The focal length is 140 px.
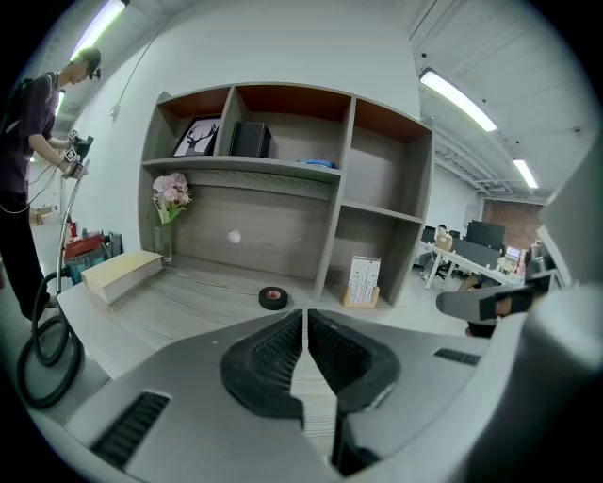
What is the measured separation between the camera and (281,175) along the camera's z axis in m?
0.402

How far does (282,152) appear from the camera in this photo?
0.407 meters

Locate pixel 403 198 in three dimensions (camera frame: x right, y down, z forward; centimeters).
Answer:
(33.7, -14.4, 41.0)

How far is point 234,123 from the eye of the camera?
0.995 ft

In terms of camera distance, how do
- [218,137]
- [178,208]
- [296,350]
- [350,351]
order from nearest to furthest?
[350,351] < [296,350] < [218,137] < [178,208]

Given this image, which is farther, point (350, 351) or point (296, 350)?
point (296, 350)

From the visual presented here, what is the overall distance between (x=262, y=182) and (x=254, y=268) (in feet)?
0.974

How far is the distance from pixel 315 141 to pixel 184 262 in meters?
0.617

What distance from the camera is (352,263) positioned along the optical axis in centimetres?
38.0

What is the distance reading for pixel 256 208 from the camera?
0.450 metres

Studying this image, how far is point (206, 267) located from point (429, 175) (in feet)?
2.470

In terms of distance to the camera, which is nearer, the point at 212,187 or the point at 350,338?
the point at 350,338

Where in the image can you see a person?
[27,123]

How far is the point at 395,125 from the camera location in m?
0.309

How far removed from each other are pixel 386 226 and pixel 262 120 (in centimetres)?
55.7

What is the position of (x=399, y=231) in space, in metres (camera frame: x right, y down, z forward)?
(0.320, -0.033, 0.423)

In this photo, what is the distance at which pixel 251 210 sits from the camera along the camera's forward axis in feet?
1.481

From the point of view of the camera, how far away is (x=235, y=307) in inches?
11.86
